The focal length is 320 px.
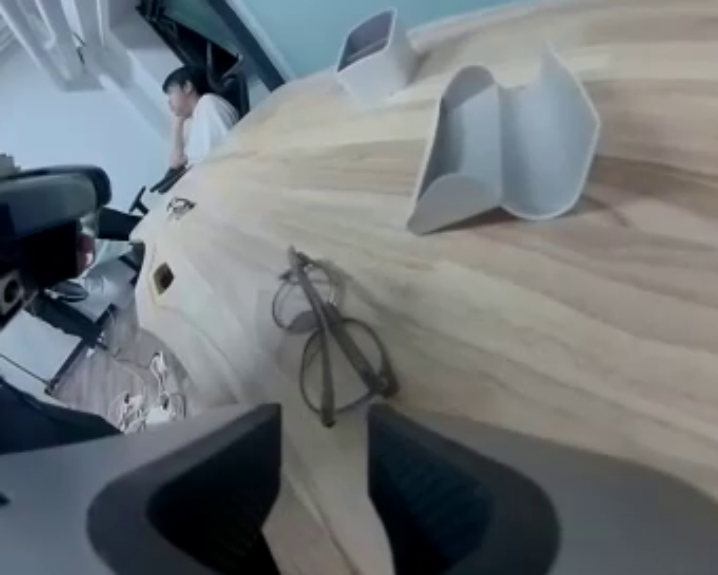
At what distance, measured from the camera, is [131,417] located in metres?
1.417

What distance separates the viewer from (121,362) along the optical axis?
1.872 m

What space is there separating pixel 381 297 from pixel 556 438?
11.6 cm

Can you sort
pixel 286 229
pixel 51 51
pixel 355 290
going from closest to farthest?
pixel 355 290, pixel 286 229, pixel 51 51

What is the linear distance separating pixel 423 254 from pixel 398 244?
0.076 feet

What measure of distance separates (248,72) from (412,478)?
204.6cm

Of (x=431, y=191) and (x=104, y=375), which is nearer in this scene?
(x=431, y=191)

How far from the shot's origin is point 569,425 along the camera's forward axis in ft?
0.360

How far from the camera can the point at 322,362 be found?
7.31 inches

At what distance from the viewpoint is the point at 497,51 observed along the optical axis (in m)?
0.308

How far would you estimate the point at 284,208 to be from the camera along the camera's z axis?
336 mm

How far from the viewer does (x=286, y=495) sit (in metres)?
0.146

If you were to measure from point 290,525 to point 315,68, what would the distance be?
1741 mm

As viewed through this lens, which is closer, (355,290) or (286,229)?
(355,290)

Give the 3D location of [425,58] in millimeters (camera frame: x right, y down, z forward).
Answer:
(112, -347, 413)

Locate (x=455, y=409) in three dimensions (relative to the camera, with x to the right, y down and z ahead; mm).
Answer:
(42, 53, 136)

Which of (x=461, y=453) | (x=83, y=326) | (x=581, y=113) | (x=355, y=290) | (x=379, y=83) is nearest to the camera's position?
(x=461, y=453)

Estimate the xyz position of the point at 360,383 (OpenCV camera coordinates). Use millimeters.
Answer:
(1, 50, 166)

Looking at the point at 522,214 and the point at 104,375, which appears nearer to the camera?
the point at 522,214

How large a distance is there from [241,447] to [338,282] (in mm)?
150

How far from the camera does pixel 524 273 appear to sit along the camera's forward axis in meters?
0.154

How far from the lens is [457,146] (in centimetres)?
22.8

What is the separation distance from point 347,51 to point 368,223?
1.120 feet
